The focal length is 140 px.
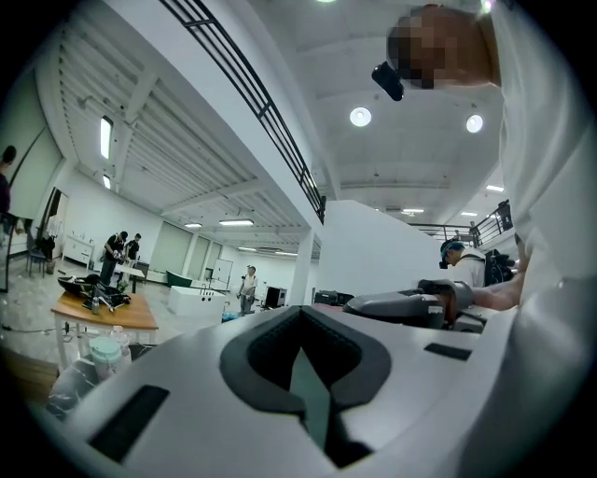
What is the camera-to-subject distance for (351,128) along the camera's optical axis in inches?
151.18

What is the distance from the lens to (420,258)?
3086 mm

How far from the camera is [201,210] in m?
3.797

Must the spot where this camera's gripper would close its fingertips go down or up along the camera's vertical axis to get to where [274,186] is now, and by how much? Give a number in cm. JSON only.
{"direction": "up", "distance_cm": 78.4}

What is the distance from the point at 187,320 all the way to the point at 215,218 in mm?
3161

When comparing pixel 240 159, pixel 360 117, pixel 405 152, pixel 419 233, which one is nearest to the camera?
pixel 240 159

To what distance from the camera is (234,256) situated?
6.462m

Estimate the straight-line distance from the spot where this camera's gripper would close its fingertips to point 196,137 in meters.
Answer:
2.332

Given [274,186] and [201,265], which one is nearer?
[274,186]

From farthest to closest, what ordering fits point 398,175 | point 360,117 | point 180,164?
1. point 398,175
2. point 360,117
3. point 180,164

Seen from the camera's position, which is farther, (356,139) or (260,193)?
(356,139)

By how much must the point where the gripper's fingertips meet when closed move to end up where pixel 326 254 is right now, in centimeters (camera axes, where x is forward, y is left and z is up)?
(379.6, -76.2, -40.2)

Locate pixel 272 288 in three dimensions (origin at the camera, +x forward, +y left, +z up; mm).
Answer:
(3350, 661, -1258)

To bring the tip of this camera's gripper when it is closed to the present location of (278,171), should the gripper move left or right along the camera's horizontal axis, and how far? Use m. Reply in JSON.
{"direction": "left", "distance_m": 0.302}

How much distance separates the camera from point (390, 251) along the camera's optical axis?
11.111 feet

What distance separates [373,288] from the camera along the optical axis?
3.255 m

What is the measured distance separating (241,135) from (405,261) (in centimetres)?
427.2

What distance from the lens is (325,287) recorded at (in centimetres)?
362.6

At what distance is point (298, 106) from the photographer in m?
2.698

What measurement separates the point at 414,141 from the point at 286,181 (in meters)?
5.128

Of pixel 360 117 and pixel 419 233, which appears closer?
pixel 360 117

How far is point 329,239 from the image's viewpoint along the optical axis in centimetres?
401.5

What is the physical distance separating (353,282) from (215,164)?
3890 millimetres

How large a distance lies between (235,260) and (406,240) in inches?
267.13

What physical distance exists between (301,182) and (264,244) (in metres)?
3.599

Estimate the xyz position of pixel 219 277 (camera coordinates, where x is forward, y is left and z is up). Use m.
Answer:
(5.393, 3.376, -1.673)

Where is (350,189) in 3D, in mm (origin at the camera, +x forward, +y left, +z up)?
(7022, -2684, 2561)
